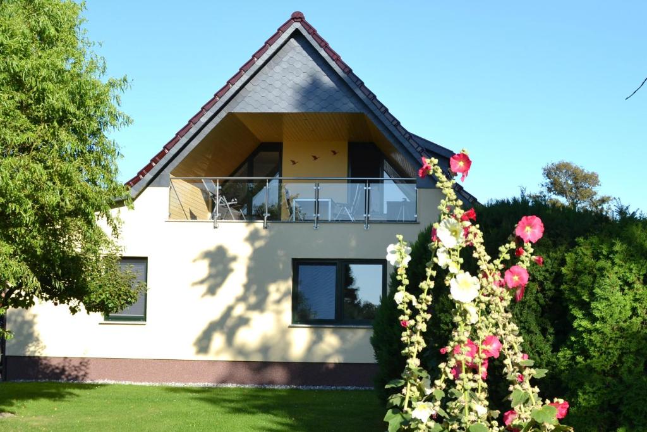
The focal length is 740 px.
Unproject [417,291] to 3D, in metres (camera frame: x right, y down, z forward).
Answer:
(0.95, 0.75, 7.46)

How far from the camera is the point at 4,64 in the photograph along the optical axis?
28.4 ft

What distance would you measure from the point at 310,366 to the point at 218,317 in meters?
2.17

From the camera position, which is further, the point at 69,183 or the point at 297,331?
the point at 297,331

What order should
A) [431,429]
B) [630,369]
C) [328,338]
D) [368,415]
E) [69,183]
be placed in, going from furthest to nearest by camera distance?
[328,338]
[368,415]
[69,183]
[630,369]
[431,429]

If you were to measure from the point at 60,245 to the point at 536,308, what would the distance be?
6.73 metres

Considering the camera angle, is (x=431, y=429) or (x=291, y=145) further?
(x=291, y=145)

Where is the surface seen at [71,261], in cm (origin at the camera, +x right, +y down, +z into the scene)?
(-368, 66, 1088)

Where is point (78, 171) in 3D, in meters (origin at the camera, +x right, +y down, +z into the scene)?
(-3.11, -0.56, 9.45)

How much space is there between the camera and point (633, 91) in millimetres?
5297

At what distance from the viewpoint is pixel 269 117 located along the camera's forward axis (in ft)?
53.2

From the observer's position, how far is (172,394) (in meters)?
13.6

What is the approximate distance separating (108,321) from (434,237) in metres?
12.9

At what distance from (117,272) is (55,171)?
352 cm

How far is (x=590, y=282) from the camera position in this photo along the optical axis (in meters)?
6.11

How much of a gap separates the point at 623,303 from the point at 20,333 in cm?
1362

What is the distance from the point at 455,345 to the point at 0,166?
618 centimetres

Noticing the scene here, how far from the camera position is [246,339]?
15.6 metres

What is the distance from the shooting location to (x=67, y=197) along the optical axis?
908cm

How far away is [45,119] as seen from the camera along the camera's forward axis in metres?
9.26

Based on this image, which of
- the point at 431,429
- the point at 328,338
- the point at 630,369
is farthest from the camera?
the point at 328,338

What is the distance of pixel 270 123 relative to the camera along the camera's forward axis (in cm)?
1661

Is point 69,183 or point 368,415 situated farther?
point 368,415
